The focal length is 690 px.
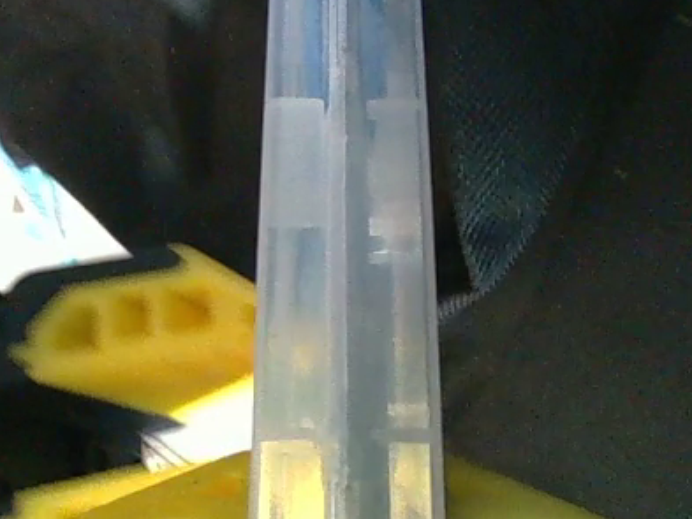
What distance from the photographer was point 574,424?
0.227 meters

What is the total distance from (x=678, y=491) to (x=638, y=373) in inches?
1.63

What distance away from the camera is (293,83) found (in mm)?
72

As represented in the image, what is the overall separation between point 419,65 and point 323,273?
0.025 metres

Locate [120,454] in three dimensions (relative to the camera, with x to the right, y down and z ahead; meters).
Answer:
(-0.060, 0.052, 0.183)

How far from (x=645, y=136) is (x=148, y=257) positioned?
116 millimetres

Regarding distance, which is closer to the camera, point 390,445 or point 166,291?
point 390,445

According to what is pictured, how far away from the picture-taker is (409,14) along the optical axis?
0.074 m

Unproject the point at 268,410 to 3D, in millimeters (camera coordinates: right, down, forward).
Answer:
(-7, 13, 61)

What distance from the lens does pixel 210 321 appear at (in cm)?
14.8

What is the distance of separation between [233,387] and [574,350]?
0.108 m

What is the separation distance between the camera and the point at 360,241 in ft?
0.216

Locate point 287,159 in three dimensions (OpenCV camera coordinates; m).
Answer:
(-0.006, -0.010, 0.069)

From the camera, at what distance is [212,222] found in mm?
200

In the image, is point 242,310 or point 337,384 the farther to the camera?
point 242,310

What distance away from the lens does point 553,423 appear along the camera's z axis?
234 mm

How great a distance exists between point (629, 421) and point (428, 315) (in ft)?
0.558

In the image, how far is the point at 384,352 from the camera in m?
0.063

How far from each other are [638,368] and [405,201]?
15.5 cm

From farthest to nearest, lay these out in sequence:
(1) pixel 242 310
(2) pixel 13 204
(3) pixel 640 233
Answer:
(2) pixel 13 204 → (3) pixel 640 233 → (1) pixel 242 310

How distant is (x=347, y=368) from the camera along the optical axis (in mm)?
62

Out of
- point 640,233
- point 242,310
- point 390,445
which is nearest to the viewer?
point 390,445

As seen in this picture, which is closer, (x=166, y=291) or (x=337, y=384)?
(x=337, y=384)
